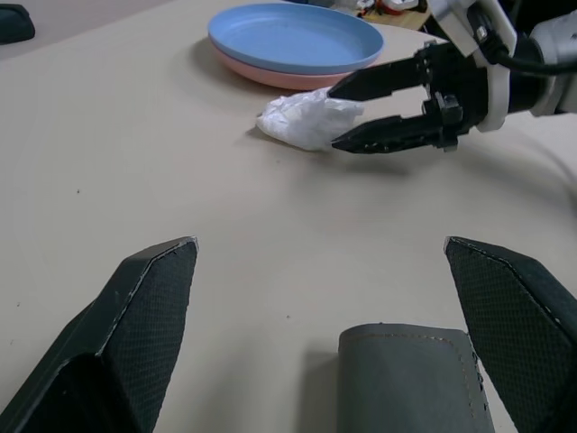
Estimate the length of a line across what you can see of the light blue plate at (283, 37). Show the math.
Real span ≈ 19.4 cm
Edge pixels: (209, 32), (383, 45)
Span in the image = √((383 − 209)² + (45 − 32)²) = 174 px
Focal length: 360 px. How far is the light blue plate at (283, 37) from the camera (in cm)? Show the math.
Depth = focal length × real span / span in the image = 360 × 19.4 / 174 = 40.1 cm
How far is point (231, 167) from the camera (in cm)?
27.0
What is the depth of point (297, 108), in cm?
30.0
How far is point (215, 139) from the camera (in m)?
0.29
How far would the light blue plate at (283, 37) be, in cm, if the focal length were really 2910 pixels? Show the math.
Depth = focal length × real span / span in the image = 2910 × 19.4 / 174 = 324.4 cm
